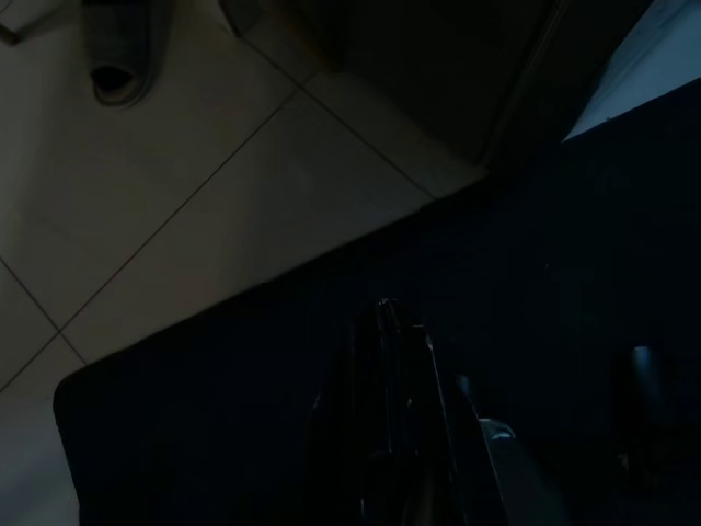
The z-distance from the camera to pixel (183, 103) is 0.829 meters.
When pixel (601, 106) and pixel (20, 270) are compared by camera distance, the farther is pixel (20, 270).
In this image, the depth of pixel (61, 455) is roughly 0.720 meters.
Measured from the camera, pixel (438, 271) is 0.685 meters away.
From where the picture was taken, pixel (164, 102) is about 0.833 meters away.
